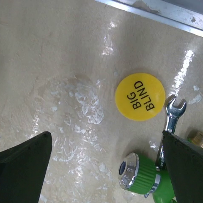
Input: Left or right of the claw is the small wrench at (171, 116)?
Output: right
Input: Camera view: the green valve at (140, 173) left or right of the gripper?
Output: right
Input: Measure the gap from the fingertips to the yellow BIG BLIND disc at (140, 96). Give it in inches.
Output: 2.3
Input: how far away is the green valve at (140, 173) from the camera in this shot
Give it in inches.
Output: 7.0
